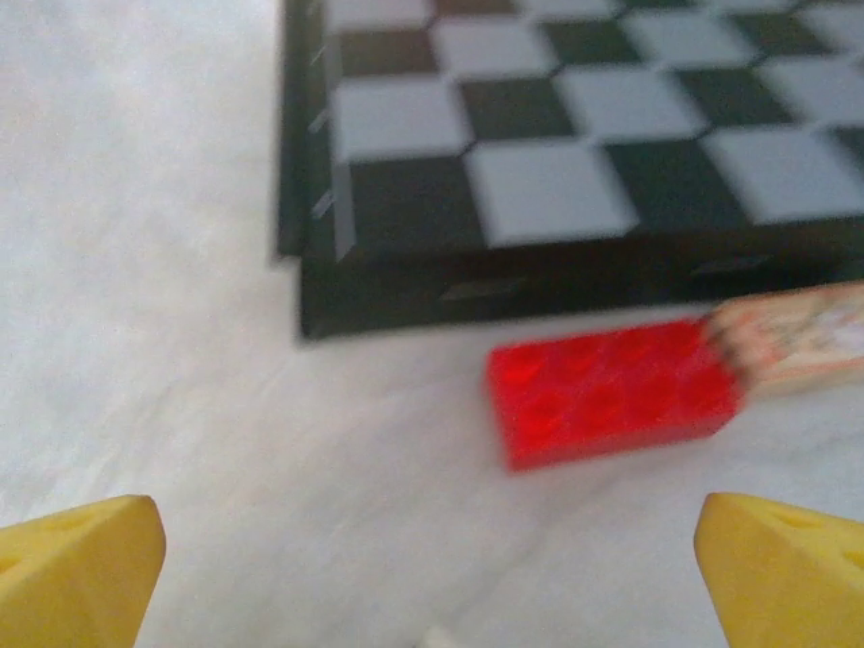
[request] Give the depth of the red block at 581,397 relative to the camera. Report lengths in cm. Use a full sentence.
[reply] Seen from the camera, the red block at 581,397 lies at a depth of 13.8 centimeters.
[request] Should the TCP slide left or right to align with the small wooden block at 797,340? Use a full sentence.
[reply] To line up with the small wooden block at 797,340, the gripper must shift right.
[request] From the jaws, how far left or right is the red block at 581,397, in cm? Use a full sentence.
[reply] To line the gripper up with the red block at 581,397, it needs to move 4.0 centimeters right.
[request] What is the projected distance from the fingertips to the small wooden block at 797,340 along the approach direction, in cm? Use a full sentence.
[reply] Measured along the approach axis, the fingertips are short of the small wooden block at 797,340 by 7.4 centimeters.
